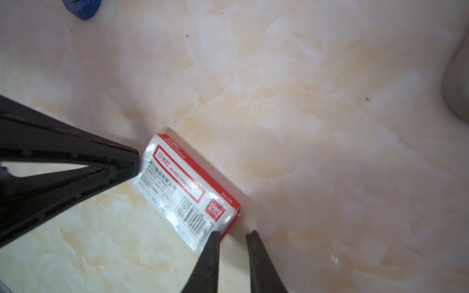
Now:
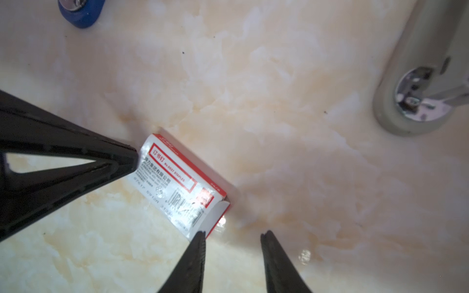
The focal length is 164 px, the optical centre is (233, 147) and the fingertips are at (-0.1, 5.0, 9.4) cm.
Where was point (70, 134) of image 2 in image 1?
[58, 137]
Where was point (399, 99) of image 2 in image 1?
out of view
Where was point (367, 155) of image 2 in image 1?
[431, 157]
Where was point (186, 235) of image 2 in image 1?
[192, 247]
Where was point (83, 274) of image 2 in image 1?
[96, 273]
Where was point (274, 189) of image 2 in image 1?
[296, 197]
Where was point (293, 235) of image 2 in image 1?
[320, 255]
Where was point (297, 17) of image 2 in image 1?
out of view
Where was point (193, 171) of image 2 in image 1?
[200, 177]
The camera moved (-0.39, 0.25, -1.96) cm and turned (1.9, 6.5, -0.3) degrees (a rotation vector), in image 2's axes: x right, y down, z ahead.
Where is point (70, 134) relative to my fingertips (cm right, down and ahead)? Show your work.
Match in image 1: (58, 137)
Lens distortion: small
Without the rotation = (58, 137) rotated by (-1.9, -6.5, 0.3) degrees = (13, 140)
Parallax in x = 13 − 70 = -57 px
Pixels from centre = 13 − 233 = -220 px
Depth = (focal length × move right − pixels from centre × move ahead) ÷ parallax = (164 × (-0.39) − (-220) × (-1.96)) ÷ (-57) = (-63.96 − 431.2) ÷ (-57) = -495.16 ÷ (-57) = 8.7 cm
Right of the camera = (x − centre x) × depth ÷ focal length = (70 − 233) × 8.7 ÷ 164 = -8.6 cm
Down from the camera = (y − centre y) × depth ÷ focal length = (134 − 147) × 8.7 ÷ 164 = -0.7 cm
From the fingertips = (right, down, depth) − fingertips = (-8.6, -0.7, 8.7) − (-0.1, 5.0, 9.4) = (-8.5, -5.7, -0.7) cm
Between the fingers? no
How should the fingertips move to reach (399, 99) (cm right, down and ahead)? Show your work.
Match in image 1: out of view, so can't triangulate
Depth by eye ≈ 9.3 cm
Right of the camera = (x − centre x) × depth ÷ focal length = (399 − 233) × 9.3 ÷ 164 = 9.4 cm
Down from the camera = (y − centre y) × depth ÷ focal length = (99 − 147) × 9.3 ÷ 164 = -2.7 cm
From the fingertips = (right, down, depth) − fingertips = (9.4, -2.7, 9.3) − (-0.1, 5.0, 9.4) = (9.5, -7.7, -0.1) cm
Between the fingers? no
